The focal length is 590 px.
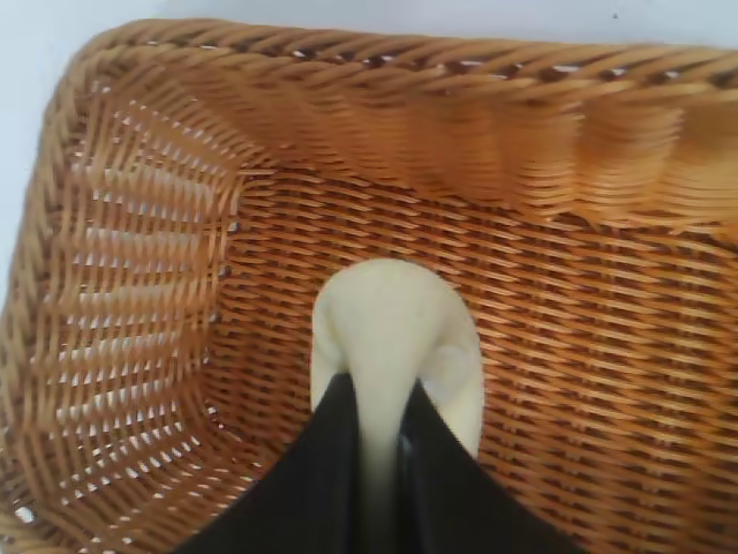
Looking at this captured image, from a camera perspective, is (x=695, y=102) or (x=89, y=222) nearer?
(x=695, y=102)

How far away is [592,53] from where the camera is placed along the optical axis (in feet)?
0.447

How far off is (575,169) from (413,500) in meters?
0.129

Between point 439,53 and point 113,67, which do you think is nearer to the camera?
point 439,53

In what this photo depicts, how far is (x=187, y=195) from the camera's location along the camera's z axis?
0.797 ft

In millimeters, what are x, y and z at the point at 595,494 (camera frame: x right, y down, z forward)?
(75, 77, 198)

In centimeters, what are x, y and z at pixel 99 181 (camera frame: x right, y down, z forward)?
(-9.9, -3.1, 21.1)

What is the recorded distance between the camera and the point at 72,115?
0.650ft

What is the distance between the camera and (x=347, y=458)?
84 mm

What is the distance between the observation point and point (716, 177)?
0.159 metres

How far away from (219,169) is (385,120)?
9.7cm

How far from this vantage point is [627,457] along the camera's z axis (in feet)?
0.634

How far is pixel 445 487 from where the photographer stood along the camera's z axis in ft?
0.250

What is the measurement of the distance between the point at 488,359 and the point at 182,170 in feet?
0.468

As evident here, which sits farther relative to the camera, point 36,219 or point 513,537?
point 36,219

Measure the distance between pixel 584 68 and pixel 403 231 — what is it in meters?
0.106

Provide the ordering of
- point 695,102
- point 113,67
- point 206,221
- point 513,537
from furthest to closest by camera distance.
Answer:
point 206,221 → point 113,67 → point 695,102 → point 513,537

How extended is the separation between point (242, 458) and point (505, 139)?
6.57 inches

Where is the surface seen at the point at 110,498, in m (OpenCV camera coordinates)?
(-0.096, 0.084, 0.214)

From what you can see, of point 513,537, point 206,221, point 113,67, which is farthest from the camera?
point 206,221

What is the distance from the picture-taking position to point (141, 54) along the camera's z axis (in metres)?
0.190

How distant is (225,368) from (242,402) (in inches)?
0.68

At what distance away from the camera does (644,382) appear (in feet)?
0.632
